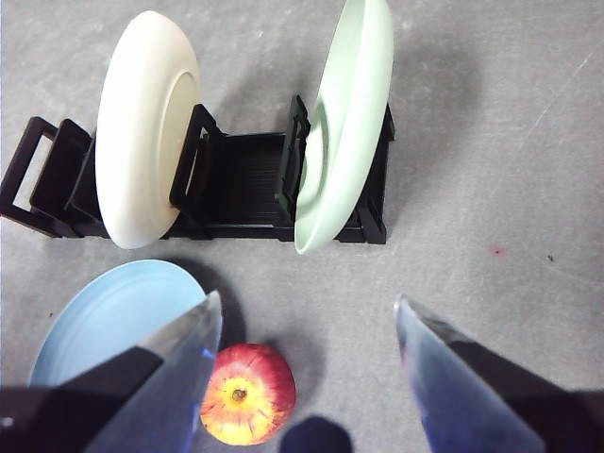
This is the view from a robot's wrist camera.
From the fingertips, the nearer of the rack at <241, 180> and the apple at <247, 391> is the apple.
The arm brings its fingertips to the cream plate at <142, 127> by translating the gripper 11 centimeters left, 3 centimeters up and 19 centimeters forward.
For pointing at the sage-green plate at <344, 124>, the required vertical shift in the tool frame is up.
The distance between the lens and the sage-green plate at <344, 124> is 23 centimeters.
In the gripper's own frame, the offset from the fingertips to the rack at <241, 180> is 7 centimeters left, 4 centimeters down and 32 centimeters forward.
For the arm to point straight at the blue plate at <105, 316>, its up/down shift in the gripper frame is 17 centimeters down.
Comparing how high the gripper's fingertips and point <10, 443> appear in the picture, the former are higher.
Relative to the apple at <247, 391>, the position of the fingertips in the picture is higher.
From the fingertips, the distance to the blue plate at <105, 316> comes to 37 centimeters.
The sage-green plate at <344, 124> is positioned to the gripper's right.
